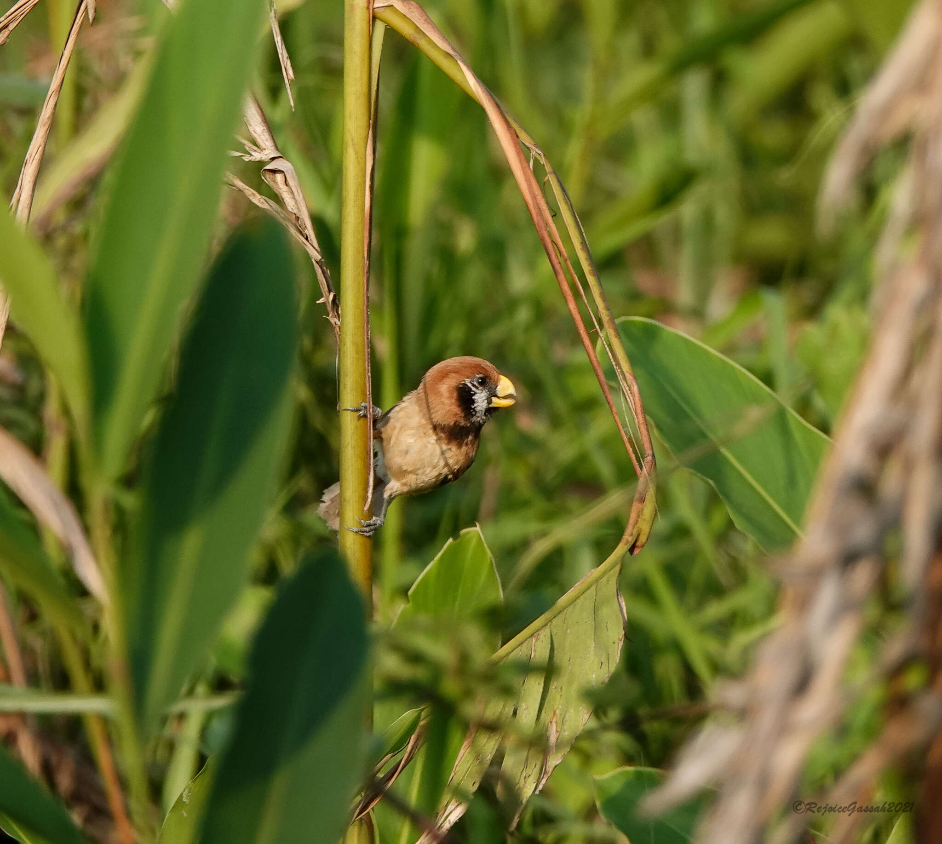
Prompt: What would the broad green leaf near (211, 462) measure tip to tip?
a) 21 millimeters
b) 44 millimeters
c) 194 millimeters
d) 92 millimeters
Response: c)

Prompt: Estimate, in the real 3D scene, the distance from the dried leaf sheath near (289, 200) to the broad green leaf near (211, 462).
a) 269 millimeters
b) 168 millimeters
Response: b)

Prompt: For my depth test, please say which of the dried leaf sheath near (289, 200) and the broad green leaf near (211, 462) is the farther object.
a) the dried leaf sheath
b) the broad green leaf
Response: a)

